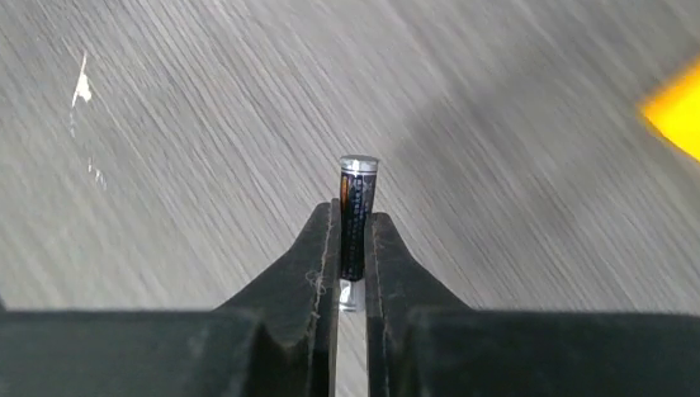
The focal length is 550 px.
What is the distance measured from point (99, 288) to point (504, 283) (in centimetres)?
17.3

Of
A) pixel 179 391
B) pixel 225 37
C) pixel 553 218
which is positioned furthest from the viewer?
pixel 225 37

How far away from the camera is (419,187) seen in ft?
0.66

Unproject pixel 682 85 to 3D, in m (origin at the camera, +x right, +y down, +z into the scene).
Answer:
(0.104, -0.035, 0.166)

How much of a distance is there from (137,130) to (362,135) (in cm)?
9.6

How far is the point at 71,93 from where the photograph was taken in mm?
234

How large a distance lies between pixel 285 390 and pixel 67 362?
0.02 metres

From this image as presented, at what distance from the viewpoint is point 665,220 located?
0.18 metres

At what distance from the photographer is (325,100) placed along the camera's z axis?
20.4 cm

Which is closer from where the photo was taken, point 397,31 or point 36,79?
point 397,31

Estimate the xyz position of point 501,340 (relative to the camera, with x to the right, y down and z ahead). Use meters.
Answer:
(0.009, 0.009, 0.033)

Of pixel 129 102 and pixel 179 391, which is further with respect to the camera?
pixel 129 102

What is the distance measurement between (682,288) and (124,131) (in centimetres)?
21.9

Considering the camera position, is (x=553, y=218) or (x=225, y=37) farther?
(x=225, y=37)

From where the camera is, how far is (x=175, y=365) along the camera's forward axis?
1.29 inches

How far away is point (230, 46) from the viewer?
21.1 centimetres

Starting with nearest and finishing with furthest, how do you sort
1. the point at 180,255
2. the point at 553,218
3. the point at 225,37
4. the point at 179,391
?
the point at 179,391
the point at 553,218
the point at 225,37
the point at 180,255

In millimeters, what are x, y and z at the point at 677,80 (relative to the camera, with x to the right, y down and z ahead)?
(105, -38, 170)

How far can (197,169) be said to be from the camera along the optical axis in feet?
0.73

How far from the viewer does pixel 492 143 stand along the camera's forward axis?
7.49 inches

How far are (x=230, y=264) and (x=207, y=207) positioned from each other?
25mm

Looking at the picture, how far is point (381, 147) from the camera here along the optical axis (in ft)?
0.66

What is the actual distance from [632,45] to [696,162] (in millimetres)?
44
